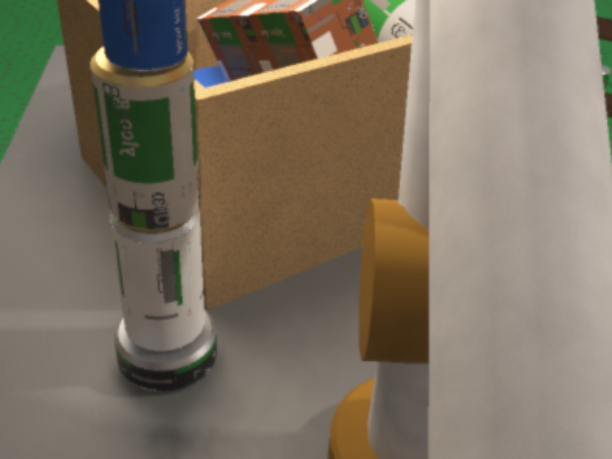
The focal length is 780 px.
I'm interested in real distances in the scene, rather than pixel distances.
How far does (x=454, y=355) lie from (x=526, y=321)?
2.9 cm

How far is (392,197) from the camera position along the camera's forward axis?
2.627 ft

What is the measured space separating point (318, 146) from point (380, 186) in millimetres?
108

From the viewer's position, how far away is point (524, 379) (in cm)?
26.9

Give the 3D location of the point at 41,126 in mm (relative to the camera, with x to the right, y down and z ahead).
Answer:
(-324, -126, 969)

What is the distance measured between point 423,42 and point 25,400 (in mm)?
429

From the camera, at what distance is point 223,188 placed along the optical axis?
659 mm

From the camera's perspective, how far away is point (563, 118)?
31.4 cm

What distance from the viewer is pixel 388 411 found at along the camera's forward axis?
533 mm

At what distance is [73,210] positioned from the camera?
84.1 centimetres

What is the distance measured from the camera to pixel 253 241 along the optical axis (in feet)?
2.35

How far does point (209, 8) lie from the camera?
89.6 cm

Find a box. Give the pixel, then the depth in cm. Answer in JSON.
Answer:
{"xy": [287, 25], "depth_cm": 71.6}

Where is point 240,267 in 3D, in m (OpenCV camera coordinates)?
(-0.060, 0.035, 0.725)

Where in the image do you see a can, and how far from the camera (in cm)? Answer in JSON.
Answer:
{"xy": [160, 284], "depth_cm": 59.1}
